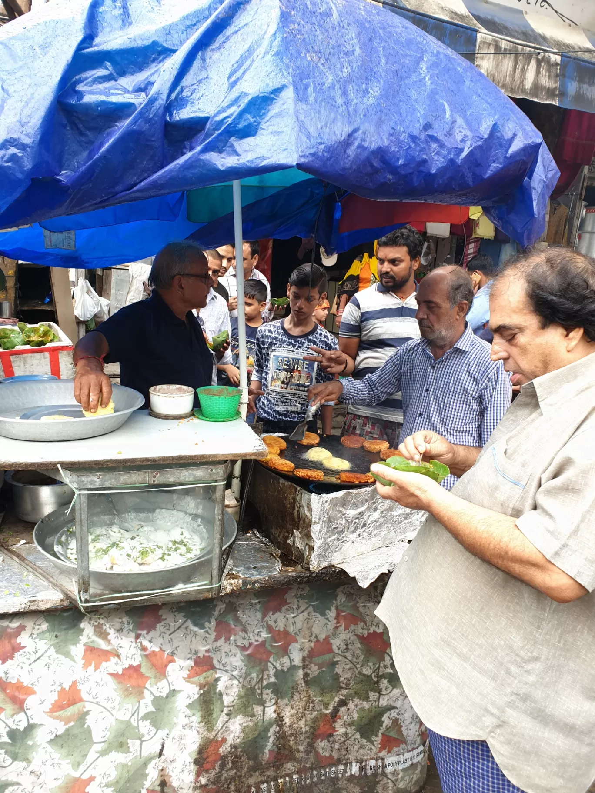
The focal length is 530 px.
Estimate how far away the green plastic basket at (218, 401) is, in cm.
225.0
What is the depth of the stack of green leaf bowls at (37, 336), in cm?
472.3
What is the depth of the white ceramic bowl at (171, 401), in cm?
223.6
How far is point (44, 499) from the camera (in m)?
2.275
